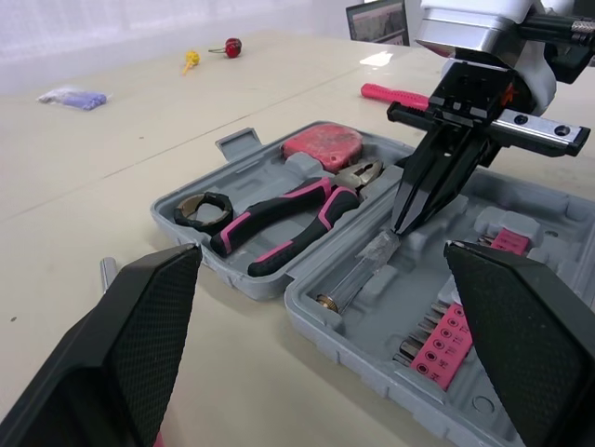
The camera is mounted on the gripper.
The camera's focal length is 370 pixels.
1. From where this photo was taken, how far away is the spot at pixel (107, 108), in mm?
The spot at pixel (107, 108) sits about 504mm away.
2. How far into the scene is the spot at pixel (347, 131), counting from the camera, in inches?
Roughly 13.5in.
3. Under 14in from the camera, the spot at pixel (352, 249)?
Yes.
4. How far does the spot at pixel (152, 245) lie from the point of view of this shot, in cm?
Depth: 25.4cm.
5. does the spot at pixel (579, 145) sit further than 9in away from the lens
No.
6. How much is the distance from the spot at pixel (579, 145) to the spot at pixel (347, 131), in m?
approx 0.197m
